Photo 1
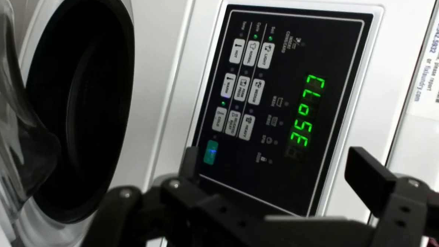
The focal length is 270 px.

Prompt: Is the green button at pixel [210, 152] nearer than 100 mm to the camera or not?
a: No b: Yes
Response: a

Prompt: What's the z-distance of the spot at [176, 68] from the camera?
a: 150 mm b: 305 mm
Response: b

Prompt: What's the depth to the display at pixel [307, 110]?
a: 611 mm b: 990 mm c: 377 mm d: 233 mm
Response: d

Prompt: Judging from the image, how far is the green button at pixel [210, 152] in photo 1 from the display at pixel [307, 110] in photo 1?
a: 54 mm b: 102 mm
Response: b

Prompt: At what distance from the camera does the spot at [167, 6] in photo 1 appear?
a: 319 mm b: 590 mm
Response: a

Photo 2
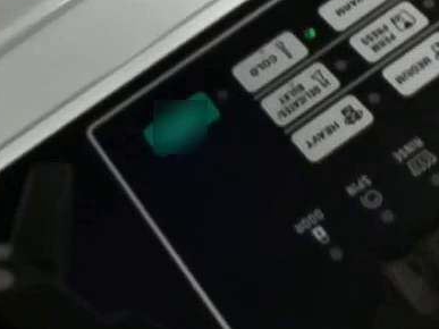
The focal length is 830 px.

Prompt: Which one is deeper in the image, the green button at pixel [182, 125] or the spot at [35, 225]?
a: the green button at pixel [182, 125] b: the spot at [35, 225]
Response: a

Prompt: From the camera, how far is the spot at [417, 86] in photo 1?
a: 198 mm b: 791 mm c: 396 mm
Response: a

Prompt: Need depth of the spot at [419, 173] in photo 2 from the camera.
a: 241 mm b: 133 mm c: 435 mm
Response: a

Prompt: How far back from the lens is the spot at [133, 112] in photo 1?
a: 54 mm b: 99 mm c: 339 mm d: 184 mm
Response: c

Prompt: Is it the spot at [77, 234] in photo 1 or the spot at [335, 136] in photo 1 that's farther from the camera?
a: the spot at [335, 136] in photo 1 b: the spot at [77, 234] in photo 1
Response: b

